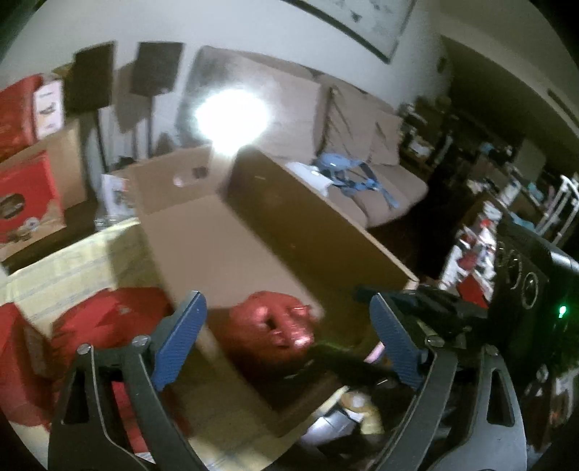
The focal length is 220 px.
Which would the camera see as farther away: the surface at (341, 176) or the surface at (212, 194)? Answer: the surface at (341, 176)
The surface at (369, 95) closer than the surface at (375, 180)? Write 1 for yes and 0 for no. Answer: 0
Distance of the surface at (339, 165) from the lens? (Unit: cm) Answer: 108.7 cm
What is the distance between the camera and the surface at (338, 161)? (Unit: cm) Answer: 108.8 cm
